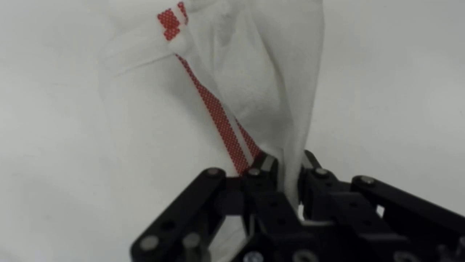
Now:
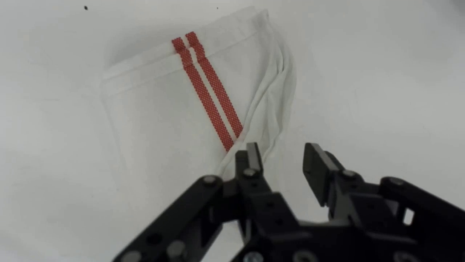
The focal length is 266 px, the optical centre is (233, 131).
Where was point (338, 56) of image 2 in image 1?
[375, 51]
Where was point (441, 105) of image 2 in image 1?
out of view
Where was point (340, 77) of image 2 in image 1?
[377, 74]
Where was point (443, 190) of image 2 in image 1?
out of view
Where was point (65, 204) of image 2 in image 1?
[67, 198]
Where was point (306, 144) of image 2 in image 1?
moved
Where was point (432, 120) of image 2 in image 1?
out of view
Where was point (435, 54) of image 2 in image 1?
out of view
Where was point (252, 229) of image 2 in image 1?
on the gripper
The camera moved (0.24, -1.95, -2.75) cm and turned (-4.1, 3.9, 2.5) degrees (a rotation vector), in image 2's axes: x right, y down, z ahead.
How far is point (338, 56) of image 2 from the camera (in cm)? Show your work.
In image 1: (375, 51)
Lens distortion: small
Corrected for the turn = (375, 51) rotated by (4.1, -3.9, -2.5) degrees = (352, 27)
Shift in y = 27 - 56 = -29 px
Pixels from centre = 27 - 131 = -104 px
Depth = (focal length * move down - pixels from centre * move ahead) / shift = (266 * (-1.95) - (-104) * (-2.75)) / (-29) = (-518.7 - 286) / (-29) = -804.7 / (-29) = 27.7 cm
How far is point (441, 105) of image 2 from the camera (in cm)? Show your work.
In image 1: out of view, so can't triangulate
Estimated depth ~ 31.0 cm
